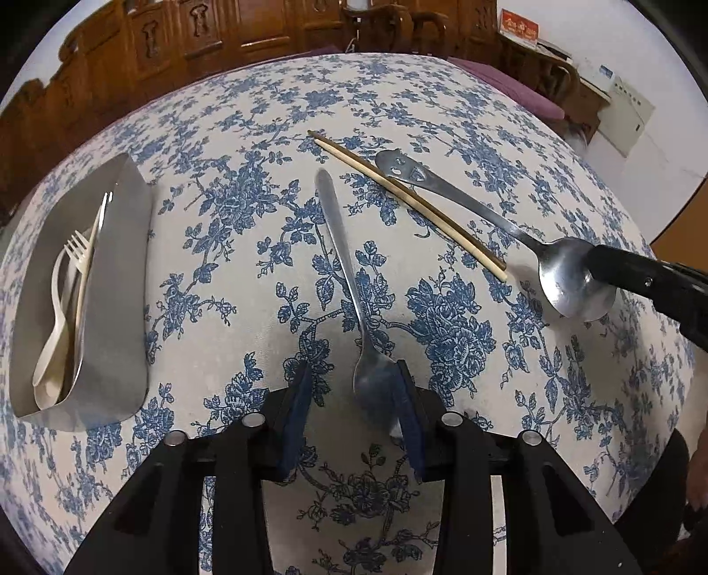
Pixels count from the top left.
Of the two, the spot at (x=406, y=149) and the spot at (x=280, y=514), the farther is the spot at (x=406, y=149).
Subtracting the depth of the spot at (x=281, y=528) from that of the spot at (x=355, y=298) gives 55 mm.
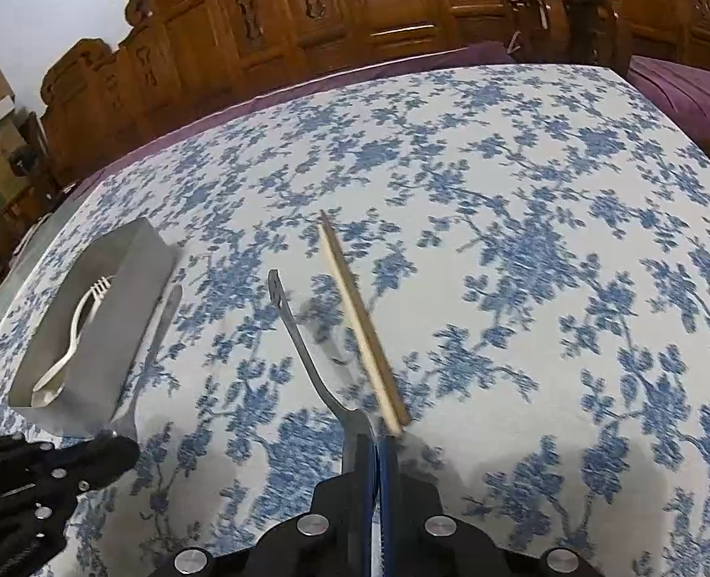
Of the two, the spot at (x=191, y=400) and the spot at (x=329, y=559), the farther is the spot at (x=191, y=400).
Subtracting the depth of the spot at (x=407, y=279) from that of the spot at (x=178, y=213) gives 195 mm.
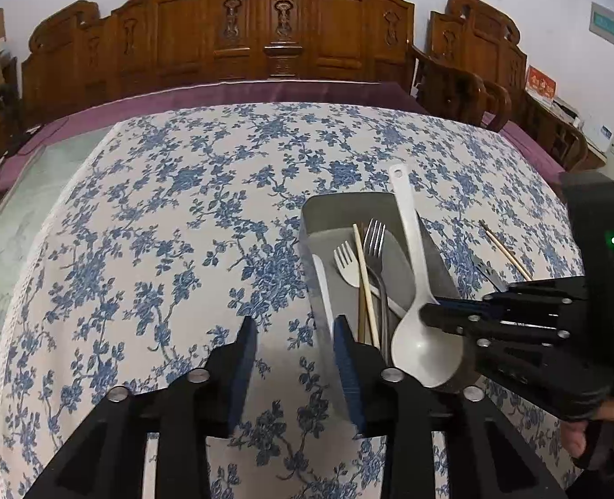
Of the two, the spot at (x=407, y=98) and the spot at (x=260, y=299), the farther is the spot at (x=407, y=98).
